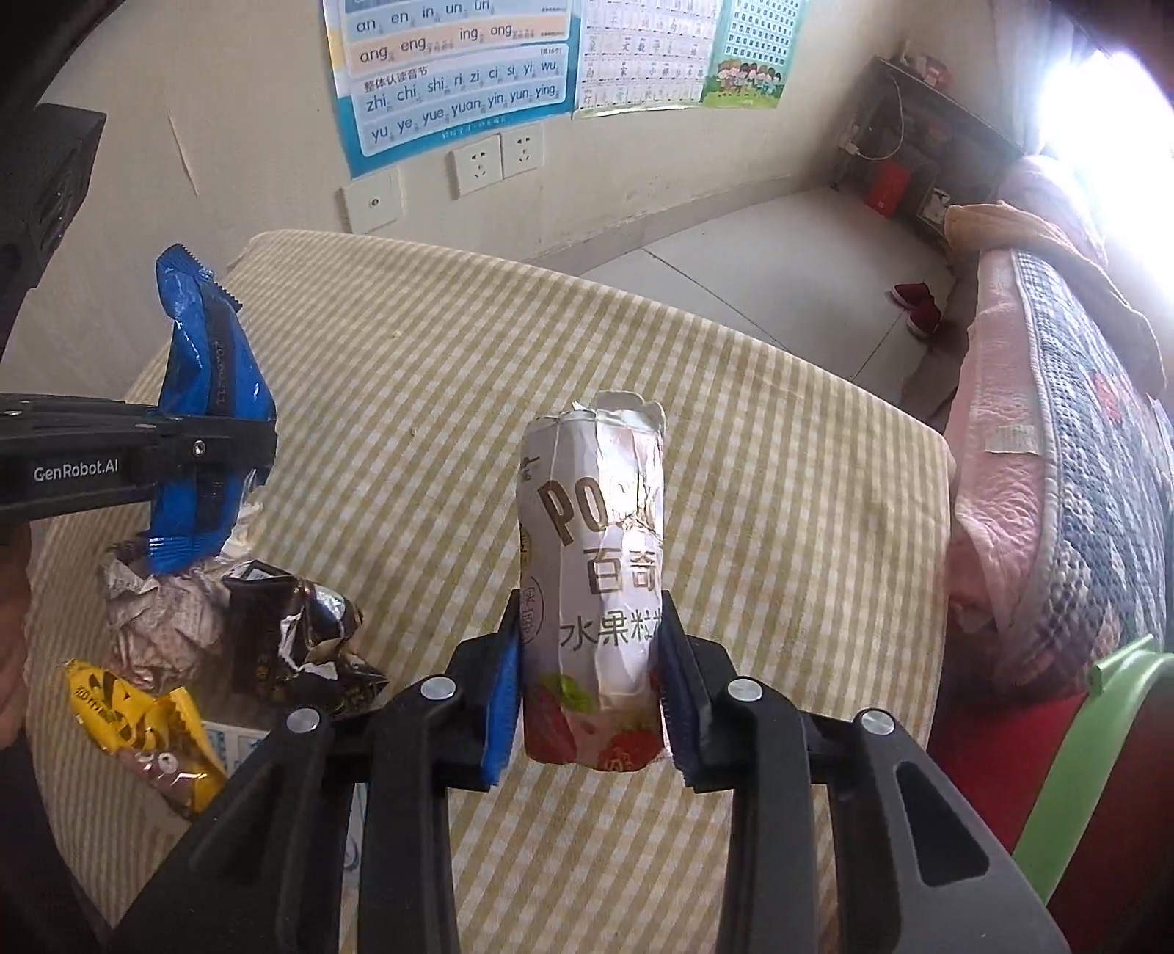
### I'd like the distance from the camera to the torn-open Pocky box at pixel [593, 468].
10.6 centimeters

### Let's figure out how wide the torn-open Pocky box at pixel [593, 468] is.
3.3 centimeters

